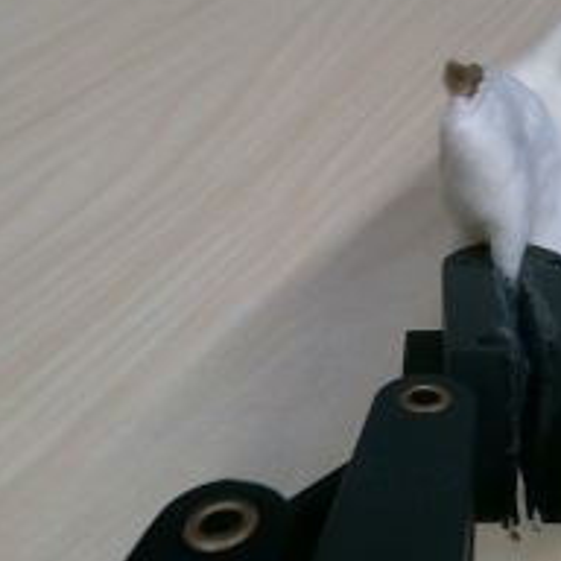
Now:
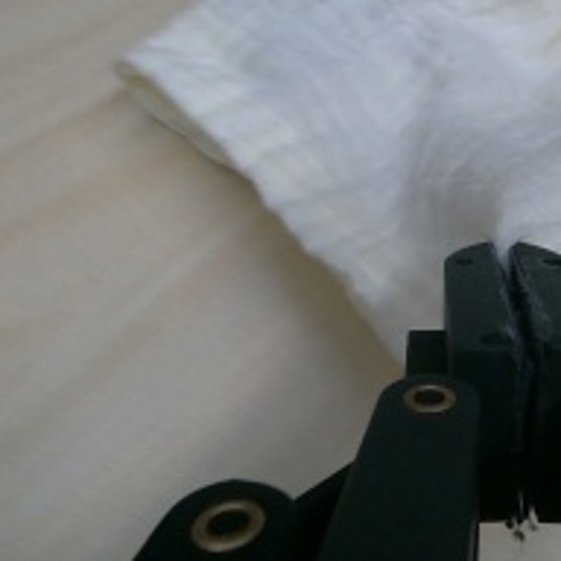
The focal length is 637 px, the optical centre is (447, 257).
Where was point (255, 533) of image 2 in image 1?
on the gripper
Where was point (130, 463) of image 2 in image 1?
out of view
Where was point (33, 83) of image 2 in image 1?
[10, 425]
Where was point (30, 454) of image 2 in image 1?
out of view
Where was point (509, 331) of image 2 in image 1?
on the gripper
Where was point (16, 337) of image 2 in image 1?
out of view
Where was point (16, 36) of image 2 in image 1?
out of view
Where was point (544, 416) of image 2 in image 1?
on the gripper
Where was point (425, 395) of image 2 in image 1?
on the gripper
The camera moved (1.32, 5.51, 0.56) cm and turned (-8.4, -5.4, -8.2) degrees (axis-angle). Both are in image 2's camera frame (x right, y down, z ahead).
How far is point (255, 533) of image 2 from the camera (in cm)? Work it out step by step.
Same point in image 1: it moves with the camera, so can't triangulate
Depth ≈ 5.7 cm
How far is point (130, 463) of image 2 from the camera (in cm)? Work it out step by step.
Same point in image 1: out of view, so can't triangulate
Depth ≈ 14.1 cm
